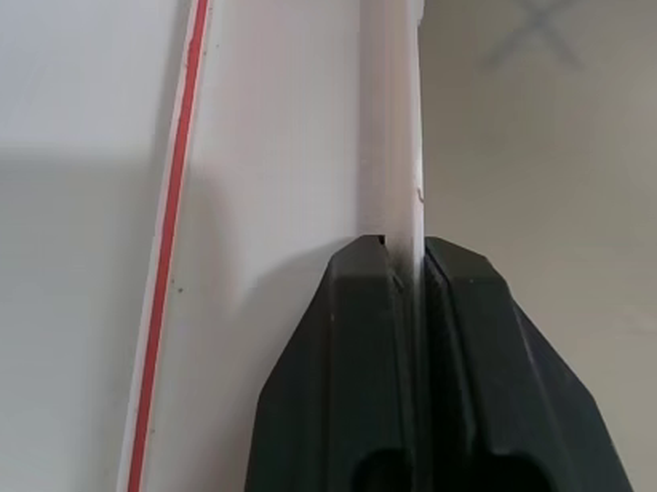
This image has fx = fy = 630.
**Question:** Guess how far the spot at pixel (259,72) is from the lens.
(A) 10.2 in
(B) 4.8 in
(C) 46.3 in
(D) 21.7 in
**Answer:** B

**Question:** what depth is the spot at pixel (534,34) at
(A) 2.8 in
(B) 5.1 in
**Answer:** B

**Question:** Find the distance between the spot at pixel (45,400) and the camera.
(A) 2.4 in
(B) 3.8 in
**Answer:** B

**Question:** Using depth, how far is the spot at pixel (117,221) from the spot at pixel (200,226) (inches)?
**Answer:** 0.5 in

**Question:** depth from camera for the spot at pixel (205,104)
(A) 3.1 in
(B) 2.1 in
(C) 7.0 in
(D) 4.7 in
**Answer:** D

